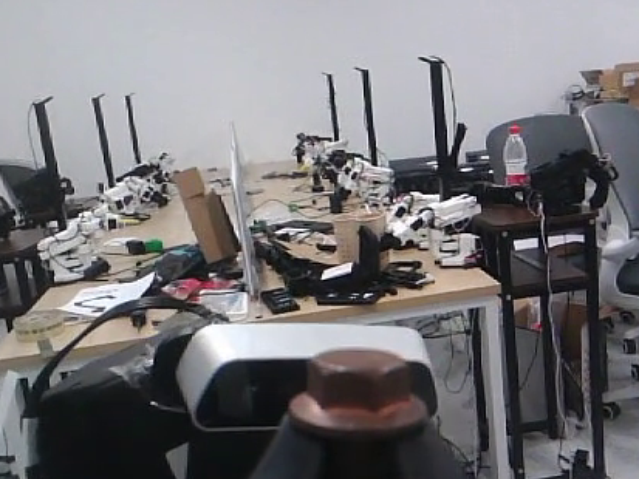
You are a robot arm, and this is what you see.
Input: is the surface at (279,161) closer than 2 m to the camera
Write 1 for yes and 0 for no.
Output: 0
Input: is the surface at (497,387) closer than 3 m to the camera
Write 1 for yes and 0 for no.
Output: 1
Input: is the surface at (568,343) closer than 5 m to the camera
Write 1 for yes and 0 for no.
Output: 1
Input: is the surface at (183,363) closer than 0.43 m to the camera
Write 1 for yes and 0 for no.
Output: 1
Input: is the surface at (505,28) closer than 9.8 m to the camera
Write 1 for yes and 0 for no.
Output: 1
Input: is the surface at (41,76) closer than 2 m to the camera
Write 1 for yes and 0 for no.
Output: 0
